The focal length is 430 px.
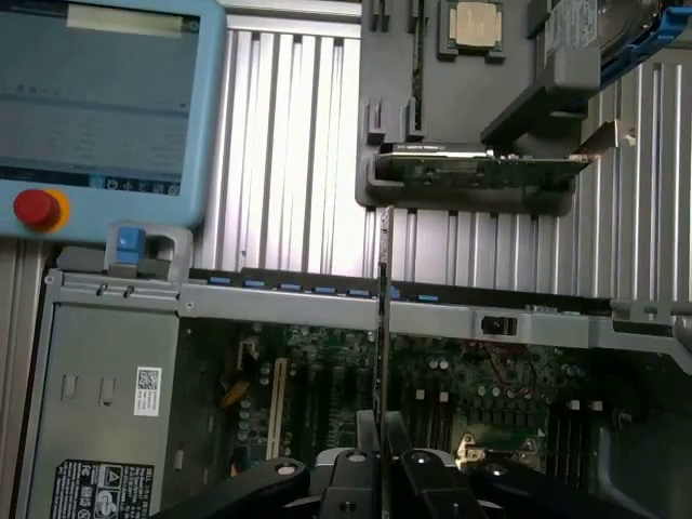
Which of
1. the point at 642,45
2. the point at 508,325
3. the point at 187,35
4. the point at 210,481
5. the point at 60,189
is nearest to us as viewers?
the point at 508,325

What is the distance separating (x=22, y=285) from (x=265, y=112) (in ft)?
0.886

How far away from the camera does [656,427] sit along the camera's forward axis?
0.321 m

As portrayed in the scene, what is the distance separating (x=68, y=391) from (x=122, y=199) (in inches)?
7.32

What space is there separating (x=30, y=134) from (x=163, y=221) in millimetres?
140

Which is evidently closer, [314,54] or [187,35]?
[187,35]

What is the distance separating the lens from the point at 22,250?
0.379 m

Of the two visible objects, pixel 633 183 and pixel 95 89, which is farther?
pixel 633 183

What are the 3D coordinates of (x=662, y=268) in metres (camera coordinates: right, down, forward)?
(0.309, 0.004, 0.410)

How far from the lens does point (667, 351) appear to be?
0.249 meters

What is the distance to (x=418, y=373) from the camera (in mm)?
377

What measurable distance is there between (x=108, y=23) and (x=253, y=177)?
0.182 metres

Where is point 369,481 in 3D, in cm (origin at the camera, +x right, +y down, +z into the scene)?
(0.5, 4.7, 9.1)

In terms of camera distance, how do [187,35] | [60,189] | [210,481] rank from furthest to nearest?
[187,35]
[60,189]
[210,481]

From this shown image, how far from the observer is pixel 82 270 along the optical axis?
0.239 m

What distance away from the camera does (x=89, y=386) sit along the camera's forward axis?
222 millimetres

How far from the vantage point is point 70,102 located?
365 mm

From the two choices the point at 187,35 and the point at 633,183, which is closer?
the point at 187,35

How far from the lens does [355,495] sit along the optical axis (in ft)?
0.273

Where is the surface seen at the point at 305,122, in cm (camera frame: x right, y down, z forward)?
(-3.8, -13.6, 40.6)

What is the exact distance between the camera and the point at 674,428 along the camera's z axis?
0.304 metres

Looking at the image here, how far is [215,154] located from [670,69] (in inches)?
18.10

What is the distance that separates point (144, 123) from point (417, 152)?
23.7 centimetres
